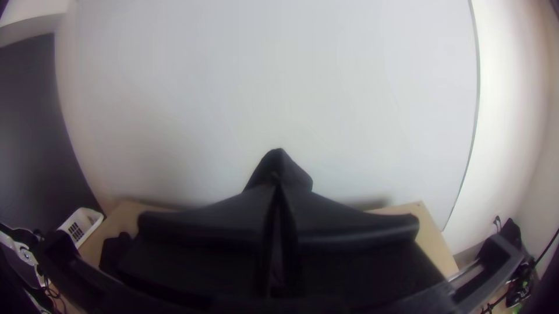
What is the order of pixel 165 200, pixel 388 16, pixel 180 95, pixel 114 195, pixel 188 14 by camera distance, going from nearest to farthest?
pixel 388 16 → pixel 188 14 → pixel 180 95 → pixel 165 200 → pixel 114 195

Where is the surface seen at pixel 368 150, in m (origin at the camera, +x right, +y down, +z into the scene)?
(0.273, 0.054, 0.571)

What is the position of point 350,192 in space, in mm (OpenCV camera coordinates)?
(239, 203, 632)

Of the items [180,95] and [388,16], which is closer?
[388,16]

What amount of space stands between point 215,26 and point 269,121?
1.081ft

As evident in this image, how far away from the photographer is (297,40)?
0.49 metres

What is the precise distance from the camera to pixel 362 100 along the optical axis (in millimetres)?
523

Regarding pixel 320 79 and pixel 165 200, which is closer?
pixel 320 79

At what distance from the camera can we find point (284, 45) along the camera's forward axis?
50.1cm

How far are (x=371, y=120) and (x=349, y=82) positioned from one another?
0.13 metres

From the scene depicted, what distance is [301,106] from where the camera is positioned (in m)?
0.56

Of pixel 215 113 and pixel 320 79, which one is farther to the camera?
pixel 215 113

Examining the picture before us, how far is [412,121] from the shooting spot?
516mm

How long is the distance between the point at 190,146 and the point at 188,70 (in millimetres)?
265

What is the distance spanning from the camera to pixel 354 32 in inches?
18.08

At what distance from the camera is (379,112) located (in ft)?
1.73

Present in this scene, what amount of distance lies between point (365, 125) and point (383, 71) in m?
0.17

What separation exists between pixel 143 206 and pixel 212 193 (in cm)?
33.2

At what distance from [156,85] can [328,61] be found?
0.58 metres

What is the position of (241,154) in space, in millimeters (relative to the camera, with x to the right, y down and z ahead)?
(-123, 68, 637)

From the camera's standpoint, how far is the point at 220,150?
645 millimetres

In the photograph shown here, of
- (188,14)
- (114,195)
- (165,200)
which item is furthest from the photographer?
(114,195)

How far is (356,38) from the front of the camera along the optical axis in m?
0.47
